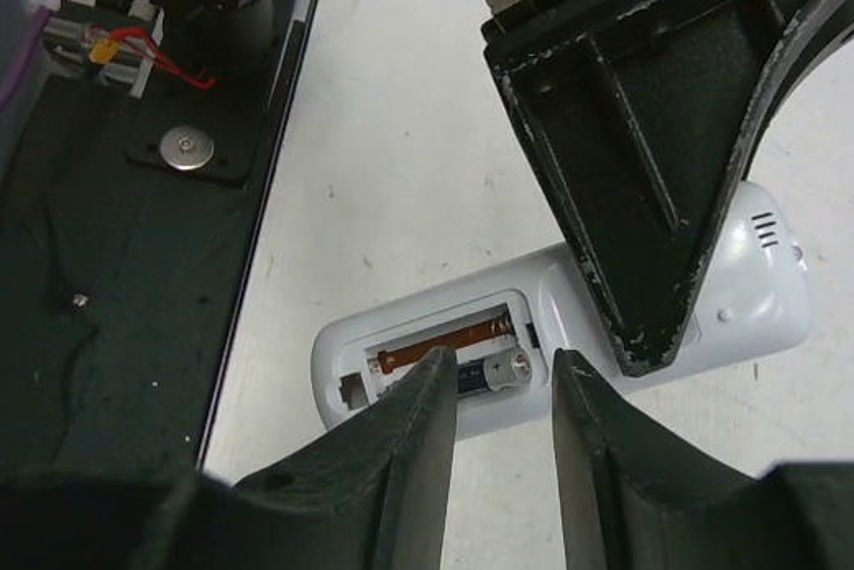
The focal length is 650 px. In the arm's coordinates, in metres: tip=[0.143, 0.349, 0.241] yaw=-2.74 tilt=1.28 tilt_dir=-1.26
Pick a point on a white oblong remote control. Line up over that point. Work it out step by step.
White oblong remote control: pixel (757, 278)
Spot straight below the gripper: (479, 388)
Error right in the picture ≈ 0.058 m
Error up in the picture ≈ 0.021 m
Picture right, in the arm's axes = (cos(yaw), sin(yaw)) = (cos(-2.74), sin(-2.74)) = (-0.920, -0.391)
Picture up, in the arm's axes = (-sin(yaw), cos(yaw)) = (0.391, -0.920)
Move = error right · picture right + error up · picture up = 0.058 · (-0.920, -0.391) + 0.021 · (0.391, -0.920) = (-0.045, -0.042) m
New position = tip + move = (0.143, 0.349) + (-0.045, -0.042) = (0.098, 0.307) m
Distance to move = √((-0.045)² + (-0.042)²) = 0.062 m
Lined up already (within 0.02 m)? 0.062 ≥ 0.02, so no
